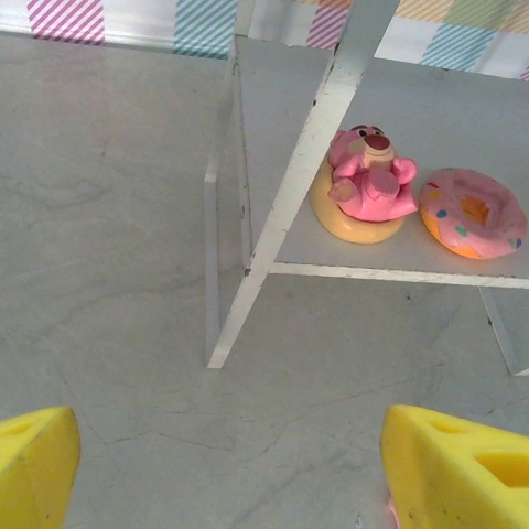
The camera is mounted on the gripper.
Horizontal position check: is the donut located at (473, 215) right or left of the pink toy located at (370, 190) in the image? right
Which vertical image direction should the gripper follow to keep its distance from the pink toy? down
